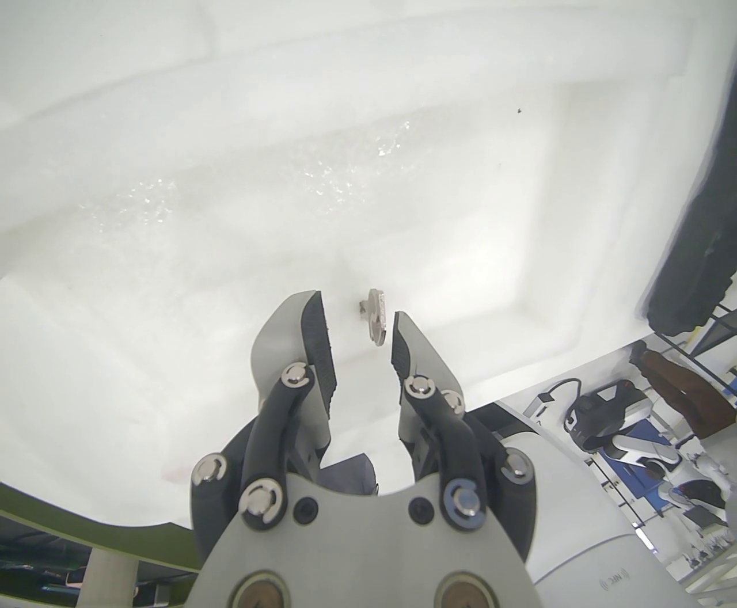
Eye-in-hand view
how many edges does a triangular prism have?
A triangular prism has nine edges.
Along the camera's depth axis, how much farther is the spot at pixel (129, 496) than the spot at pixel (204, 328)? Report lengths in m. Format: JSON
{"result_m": 0.081}
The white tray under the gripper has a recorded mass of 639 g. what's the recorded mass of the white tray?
The white tray's recorded mass is 639 g.
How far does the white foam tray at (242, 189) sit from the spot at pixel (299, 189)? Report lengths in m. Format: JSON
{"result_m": 0.023}
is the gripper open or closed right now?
Open
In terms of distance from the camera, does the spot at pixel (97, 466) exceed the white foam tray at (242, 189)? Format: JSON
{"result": true}
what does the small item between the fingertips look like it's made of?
It looks like it's made of shiny, silver-coloured metal.
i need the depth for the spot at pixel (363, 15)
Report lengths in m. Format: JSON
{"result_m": 0.088}
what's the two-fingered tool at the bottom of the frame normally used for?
Gripping and picking up objects
